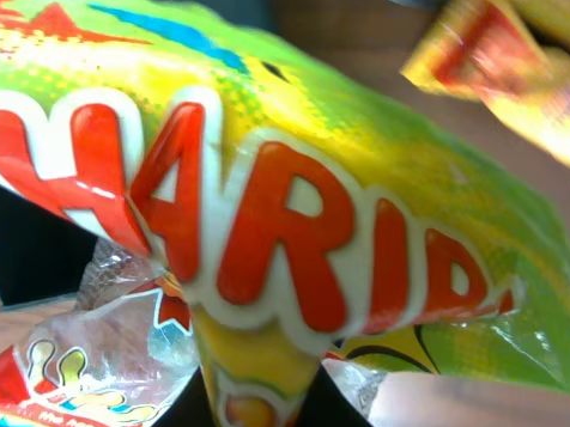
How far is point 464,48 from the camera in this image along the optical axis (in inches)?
9.05

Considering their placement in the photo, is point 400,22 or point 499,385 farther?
point 499,385

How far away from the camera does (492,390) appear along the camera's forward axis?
0.28 metres

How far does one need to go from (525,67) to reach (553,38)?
2.0 centimetres

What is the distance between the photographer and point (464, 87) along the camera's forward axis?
23.7 centimetres

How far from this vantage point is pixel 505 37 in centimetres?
21.7

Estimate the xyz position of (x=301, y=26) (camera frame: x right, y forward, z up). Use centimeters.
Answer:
(1.1, 26.3, 12.6)

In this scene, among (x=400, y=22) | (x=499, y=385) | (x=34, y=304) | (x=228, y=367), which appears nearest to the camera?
(x=228, y=367)

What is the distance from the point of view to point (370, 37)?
10.23 inches

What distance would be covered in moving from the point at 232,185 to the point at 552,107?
227 mm

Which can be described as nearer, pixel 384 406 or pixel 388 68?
pixel 388 68

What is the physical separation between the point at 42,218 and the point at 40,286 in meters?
0.05

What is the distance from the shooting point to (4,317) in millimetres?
312

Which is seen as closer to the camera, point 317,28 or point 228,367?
point 228,367

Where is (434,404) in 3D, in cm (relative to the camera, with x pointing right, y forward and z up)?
(10.5, 28.4, -13.6)

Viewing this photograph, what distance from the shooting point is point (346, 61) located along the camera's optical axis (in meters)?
0.26

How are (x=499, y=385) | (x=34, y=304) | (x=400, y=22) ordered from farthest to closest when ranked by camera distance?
(x=499, y=385) > (x=400, y=22) > (x=34, y=304)

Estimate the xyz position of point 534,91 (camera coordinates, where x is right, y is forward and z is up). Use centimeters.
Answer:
(13.7, 22.3, 6.7)

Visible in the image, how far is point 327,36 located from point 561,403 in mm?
293

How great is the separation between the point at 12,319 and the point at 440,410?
13.61 inches

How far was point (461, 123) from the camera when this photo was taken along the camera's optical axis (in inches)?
10.29

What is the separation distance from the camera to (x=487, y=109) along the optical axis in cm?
25.9

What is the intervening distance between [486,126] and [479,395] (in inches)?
7.26
